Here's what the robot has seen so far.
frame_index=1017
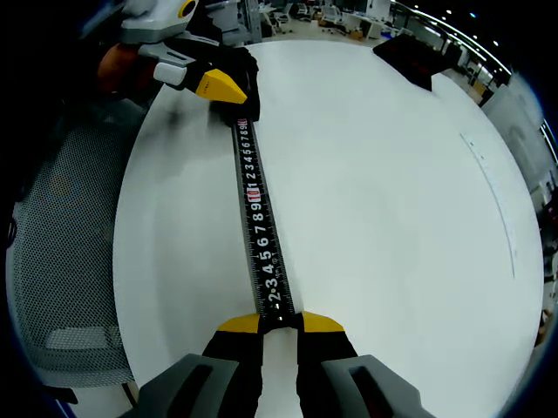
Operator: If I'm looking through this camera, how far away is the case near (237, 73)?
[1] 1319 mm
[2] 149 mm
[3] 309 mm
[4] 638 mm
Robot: 2
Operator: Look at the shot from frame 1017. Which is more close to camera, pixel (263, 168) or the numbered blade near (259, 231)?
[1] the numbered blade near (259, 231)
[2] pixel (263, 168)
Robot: 1
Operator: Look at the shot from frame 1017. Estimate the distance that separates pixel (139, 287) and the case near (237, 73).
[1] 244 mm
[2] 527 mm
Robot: 1
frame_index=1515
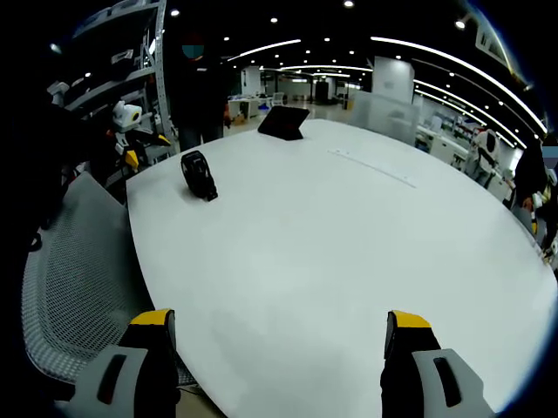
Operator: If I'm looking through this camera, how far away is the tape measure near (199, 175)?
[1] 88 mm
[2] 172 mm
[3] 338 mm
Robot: 3
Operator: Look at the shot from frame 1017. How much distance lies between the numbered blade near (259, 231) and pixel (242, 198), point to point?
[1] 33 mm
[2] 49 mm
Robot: 1
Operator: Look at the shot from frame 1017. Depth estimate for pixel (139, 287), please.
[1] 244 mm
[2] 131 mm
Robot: 2
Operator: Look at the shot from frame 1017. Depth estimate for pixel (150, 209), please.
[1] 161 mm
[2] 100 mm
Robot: 1
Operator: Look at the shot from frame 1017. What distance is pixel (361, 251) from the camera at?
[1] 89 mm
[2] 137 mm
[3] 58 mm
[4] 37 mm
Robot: 2
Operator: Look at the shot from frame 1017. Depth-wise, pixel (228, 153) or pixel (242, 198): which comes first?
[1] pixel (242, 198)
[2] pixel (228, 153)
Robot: 1
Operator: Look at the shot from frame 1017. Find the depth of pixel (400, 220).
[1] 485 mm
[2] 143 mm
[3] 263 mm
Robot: 2
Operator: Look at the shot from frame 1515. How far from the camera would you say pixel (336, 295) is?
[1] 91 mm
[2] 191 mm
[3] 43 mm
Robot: 2
